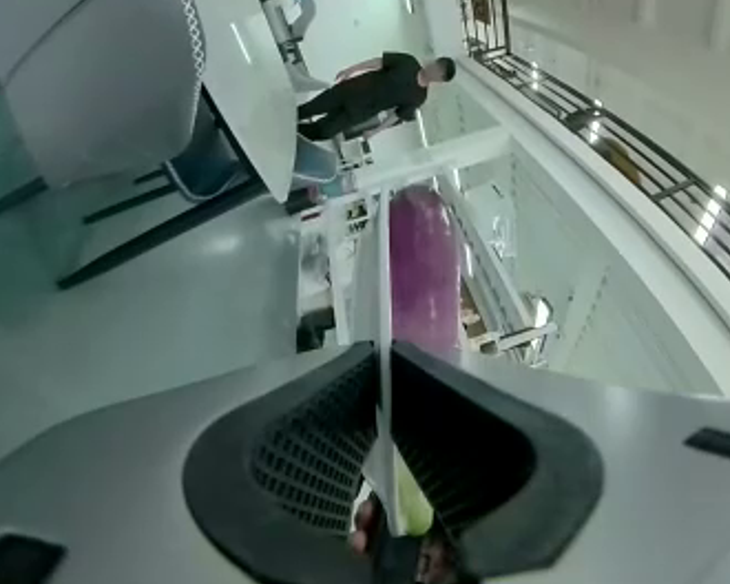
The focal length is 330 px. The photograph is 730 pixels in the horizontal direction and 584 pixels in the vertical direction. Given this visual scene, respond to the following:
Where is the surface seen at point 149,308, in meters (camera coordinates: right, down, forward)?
(-0.858, 0.109, 1.264)

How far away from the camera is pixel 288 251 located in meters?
3.16

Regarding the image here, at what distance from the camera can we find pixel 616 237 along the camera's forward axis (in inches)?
86.36

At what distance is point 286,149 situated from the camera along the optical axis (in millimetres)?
829

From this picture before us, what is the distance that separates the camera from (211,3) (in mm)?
472

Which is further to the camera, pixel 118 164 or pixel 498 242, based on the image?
pixel 498 242

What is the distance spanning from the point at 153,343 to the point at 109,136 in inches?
43.72

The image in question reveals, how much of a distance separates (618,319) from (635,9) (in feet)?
17.94

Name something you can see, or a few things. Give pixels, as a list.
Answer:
- plate [379,282]
- eggplant [423,255]

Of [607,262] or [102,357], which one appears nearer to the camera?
[102,357]

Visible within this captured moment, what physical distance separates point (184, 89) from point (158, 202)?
132.2 centimetres

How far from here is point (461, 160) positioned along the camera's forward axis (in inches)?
129.21

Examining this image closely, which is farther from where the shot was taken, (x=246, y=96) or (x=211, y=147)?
(x=211, y=147)

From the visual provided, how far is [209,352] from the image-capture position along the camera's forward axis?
5.396ft

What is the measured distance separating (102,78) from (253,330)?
1.99 meters

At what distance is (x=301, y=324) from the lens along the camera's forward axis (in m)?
3.02

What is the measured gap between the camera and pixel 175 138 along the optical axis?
394mm

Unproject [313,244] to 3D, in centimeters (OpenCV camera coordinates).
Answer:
(-57.1, -50.4, 364.2)
